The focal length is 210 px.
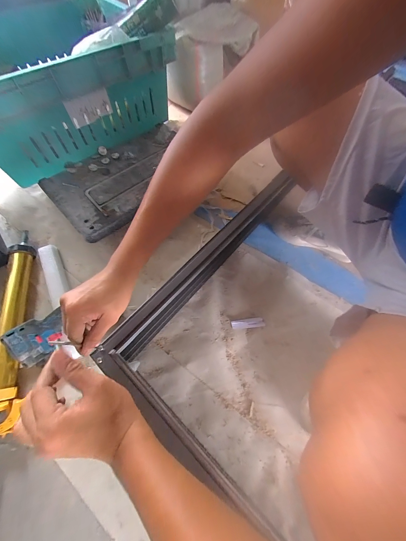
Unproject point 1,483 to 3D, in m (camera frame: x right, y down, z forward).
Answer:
(-0.391, 0.411, 0.429)

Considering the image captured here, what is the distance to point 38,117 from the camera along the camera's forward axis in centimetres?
46.8

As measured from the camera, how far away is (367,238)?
1.295 ft

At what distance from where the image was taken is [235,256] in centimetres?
66.6

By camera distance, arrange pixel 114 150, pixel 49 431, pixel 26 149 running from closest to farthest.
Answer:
pixel 49 431 < pixel 26 149 < pixel 114 150

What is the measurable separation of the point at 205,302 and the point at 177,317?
0.278ft

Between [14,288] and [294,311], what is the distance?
0.755 meters

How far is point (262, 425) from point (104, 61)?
0.916 m

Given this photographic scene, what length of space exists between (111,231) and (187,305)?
0.289 meters

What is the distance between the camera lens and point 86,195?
0.565 meters

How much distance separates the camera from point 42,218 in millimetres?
684

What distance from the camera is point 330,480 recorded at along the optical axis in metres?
0.142

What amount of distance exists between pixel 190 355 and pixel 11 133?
2.202 ft

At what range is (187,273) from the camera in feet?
1.520

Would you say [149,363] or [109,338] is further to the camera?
[149,363]

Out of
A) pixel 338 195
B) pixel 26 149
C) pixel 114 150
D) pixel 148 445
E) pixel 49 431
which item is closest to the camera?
pixel 49 431

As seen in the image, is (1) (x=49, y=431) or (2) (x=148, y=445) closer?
(1) (x=49, y=431)

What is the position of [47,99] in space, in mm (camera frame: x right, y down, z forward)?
(-356, -394, 452)

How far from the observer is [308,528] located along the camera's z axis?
0.434 meters

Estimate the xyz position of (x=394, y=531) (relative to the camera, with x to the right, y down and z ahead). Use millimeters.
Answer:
(99, 134, 118)

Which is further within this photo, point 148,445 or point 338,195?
point 338,195

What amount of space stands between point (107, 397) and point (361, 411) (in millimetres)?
250

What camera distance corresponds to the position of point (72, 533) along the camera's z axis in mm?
433
